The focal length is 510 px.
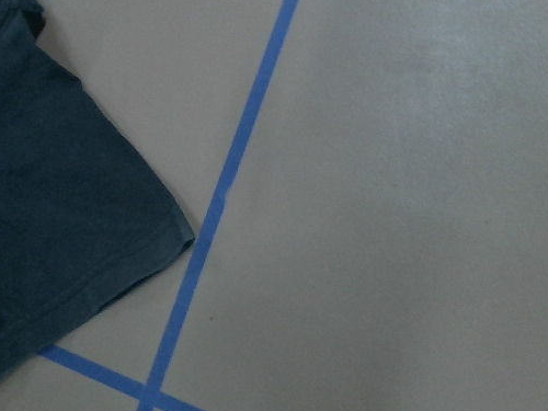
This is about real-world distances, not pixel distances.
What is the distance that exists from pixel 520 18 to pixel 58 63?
30.6 centimetres

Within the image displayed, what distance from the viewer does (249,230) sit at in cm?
31.7

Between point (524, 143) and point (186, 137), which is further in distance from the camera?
point (186, 137)

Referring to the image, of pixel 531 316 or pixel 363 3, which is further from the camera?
pixel 363 3

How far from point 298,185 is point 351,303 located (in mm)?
77

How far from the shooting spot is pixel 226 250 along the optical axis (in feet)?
1.041

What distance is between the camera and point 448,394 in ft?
0.952

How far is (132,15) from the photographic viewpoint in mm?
347

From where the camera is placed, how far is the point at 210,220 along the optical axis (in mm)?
321

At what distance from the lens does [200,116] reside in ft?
1.087

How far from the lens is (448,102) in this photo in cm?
31.0

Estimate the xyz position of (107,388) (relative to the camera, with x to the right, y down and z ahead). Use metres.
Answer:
(-0.104, 0.114, 0.316)

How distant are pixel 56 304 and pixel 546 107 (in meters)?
0.325

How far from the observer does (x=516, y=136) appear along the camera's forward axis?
0.302m

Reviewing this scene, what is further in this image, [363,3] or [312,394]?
[363,3]

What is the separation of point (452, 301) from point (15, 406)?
0.914 ft

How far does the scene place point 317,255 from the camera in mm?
309

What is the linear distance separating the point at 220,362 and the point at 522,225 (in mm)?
193

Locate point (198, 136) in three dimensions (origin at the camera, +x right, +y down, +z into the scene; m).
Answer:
(-0.049, -0.045, 0.330)

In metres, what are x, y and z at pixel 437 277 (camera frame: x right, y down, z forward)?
(0.094, 0.042, 0.298)

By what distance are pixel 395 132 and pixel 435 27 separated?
2.81 inches
